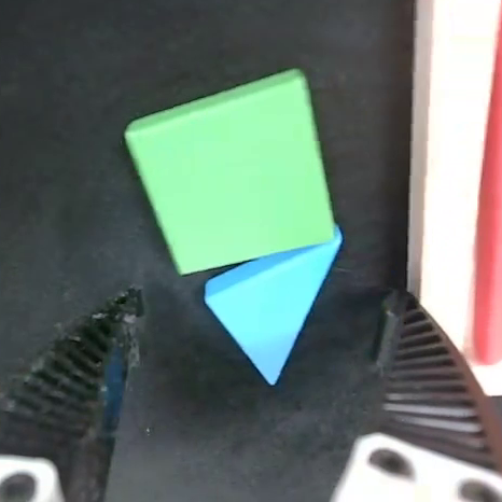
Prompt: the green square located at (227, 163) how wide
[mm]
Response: roughly 36 mm

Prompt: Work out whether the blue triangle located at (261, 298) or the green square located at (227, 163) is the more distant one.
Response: The blue triangle sits farther back.

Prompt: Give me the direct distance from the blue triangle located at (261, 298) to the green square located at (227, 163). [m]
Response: approx 0.038 m

